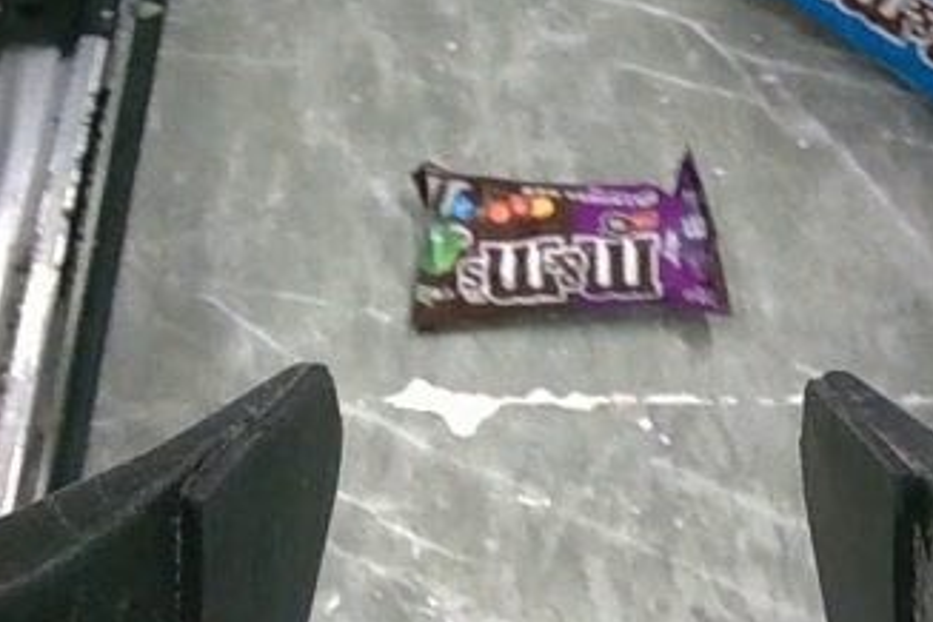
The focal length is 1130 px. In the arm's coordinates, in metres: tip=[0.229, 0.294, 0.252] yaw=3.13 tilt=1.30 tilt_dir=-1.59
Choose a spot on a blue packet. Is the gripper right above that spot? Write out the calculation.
Blue packet: at (917, 18)
Spot straight below the gripper: (576, 606)
Error right in the picture ~ 0.130 m
Error up in the picture ~ 0.220 m
Picture right, in the arm's axes = (cos(yaw), sin(yaw)) = (cos(3.13), sin(3.13)) = (-1.000, 0.012)
Picture up, in the arm's axes = (-sin(yaw), cos(yaw)) = (-0.012, -1.000)
Move = error right * picture right + error up * picture up = 0.130 * (-1.000, 0.012) + 0.220 * (-0.012, -1.000) = (-0.133, -0.218) m
New position = tip + move = (0.229, 0.294) + (-0.133, -0.218) = (0.096, 0.076) m
Distance to move = sqrt((-0.133)**2 + (-0.218)**2) = 0.255 m
Lined up (within 0.02 m)? 0.255 >= 0.02, so no
